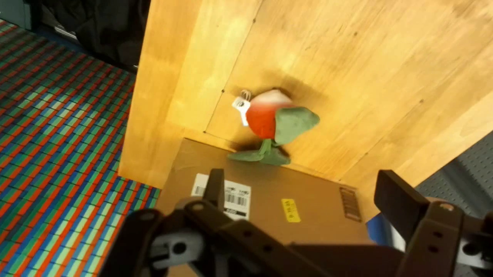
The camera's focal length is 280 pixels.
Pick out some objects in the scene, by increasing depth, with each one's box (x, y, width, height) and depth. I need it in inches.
1. red plush radish toy: [228, 89, 92, 76], 17.8 in
2. brown cardboard box: [155, 139, 215, 105], 21.4 in
3. black bag: [43, 0, 107, 65], 50.0 in

